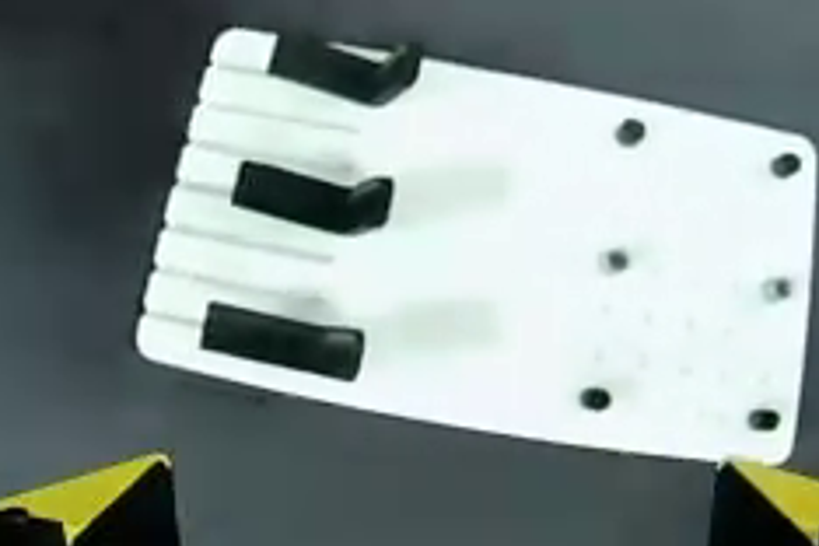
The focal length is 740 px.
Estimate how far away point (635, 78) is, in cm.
35.2
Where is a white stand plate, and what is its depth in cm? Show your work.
Position in the image: (575, 274)
Edges: (458, 424), (525, 77)
Size in the image = √((525 − 458)² + (424 − 77)²) = 353 px
Physical size ≈ 15.9 cm
Distance from the camera = focal length × physical size / size in the image = 740 × 15.9 / 353 = 33.3 cm
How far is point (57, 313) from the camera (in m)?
0.308
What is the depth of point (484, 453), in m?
0.305
